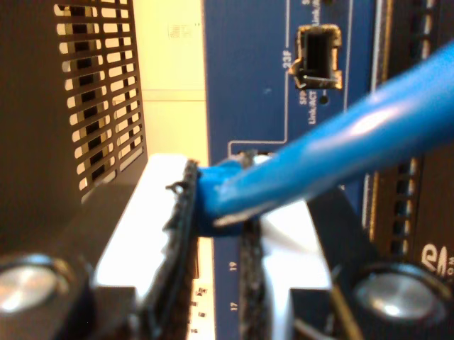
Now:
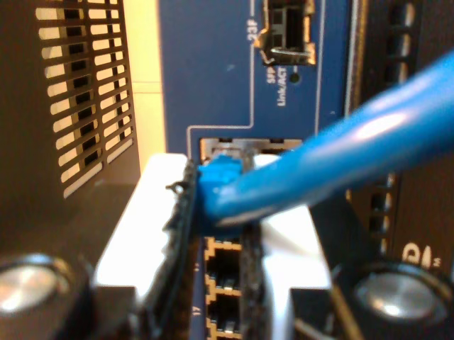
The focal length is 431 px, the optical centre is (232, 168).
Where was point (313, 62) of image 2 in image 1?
[340, 87]
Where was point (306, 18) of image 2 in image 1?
[334, 49]
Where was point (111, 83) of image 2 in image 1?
[122, 95]
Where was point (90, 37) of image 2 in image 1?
[105, 50]
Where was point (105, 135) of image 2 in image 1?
[118, 144]
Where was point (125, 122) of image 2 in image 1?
[135, 132]
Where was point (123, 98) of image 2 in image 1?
[133, 108]
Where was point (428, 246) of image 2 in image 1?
[444, 247]
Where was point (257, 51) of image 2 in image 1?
[291, 77]
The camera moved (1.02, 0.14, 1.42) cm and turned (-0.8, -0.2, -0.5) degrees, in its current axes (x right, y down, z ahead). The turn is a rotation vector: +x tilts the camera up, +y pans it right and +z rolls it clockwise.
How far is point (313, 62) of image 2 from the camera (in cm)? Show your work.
Match in image 1: (340, 87)
Lens distortion: small
Corrected for the turn = (340, 87) rotated by (0.8, 0.2, 0.5) degrees = (343, 82)
Parallax in x = 343 - 313 = 30 px
Pixels from centre = 343 - 232 = 111 px
Depth = (focal length * move right - pixels from centre * move ahead) / parallax = (431 * 1.02 - 111 * 1.42) / 30 = (439.62 - 157.62) / 30 = 282 / 30 = 9.4 cm
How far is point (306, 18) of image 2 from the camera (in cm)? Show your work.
Match in image 1: (334, 49)
Lens distortion: small
Corrected for the turn = (334, 49) rotated by (0.8, 0.2, 0.5) degrees = (337, 43)
Parallax in x = 337 - 306 = 31 px
Pixels from centre = 337 - 232 = 105 px
Depth = (focal length * move right - pixels from centre * move ahead) / parallax = (431 * 1.02 - 105 * 1.42) / 31 = (439.62 - 149.1) / 31 = 290.52 / 31 = 9.4 cm
